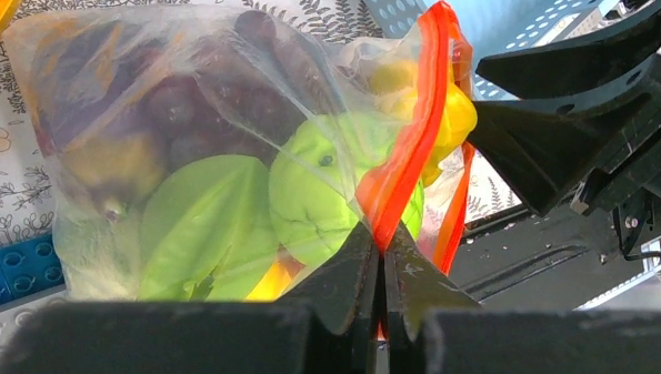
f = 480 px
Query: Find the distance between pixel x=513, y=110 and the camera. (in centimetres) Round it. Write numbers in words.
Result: twenty-two centimetres
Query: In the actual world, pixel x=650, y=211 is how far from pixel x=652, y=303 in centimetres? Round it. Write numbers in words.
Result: twelve centimetres
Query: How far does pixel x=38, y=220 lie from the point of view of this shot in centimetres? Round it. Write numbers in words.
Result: thirty-three centimetres
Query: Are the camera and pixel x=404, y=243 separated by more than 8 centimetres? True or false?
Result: true
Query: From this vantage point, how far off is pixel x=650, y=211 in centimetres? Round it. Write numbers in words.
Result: fifty centimetres
